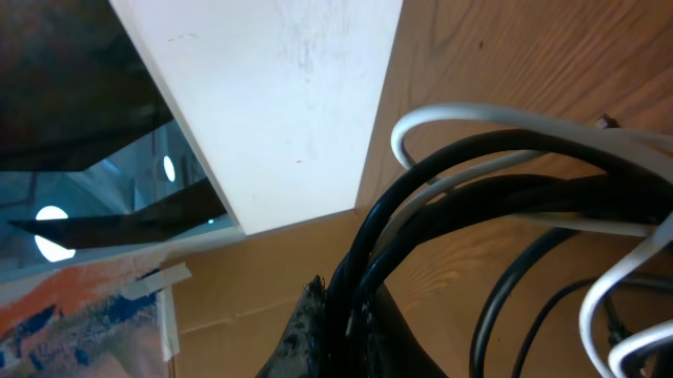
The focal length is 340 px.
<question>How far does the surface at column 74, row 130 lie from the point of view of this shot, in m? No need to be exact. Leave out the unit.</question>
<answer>0.61</answer>
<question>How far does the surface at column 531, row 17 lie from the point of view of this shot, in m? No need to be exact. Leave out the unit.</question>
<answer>0.27</answer>
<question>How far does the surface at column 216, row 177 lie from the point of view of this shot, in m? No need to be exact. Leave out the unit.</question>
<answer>0.75</answer>
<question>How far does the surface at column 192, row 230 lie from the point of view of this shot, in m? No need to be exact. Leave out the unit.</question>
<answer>1.03</answer>
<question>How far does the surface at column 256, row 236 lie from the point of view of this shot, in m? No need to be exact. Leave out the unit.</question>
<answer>1.03</answer>
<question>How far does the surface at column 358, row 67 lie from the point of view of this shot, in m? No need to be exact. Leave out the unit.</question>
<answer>0.56</answer>
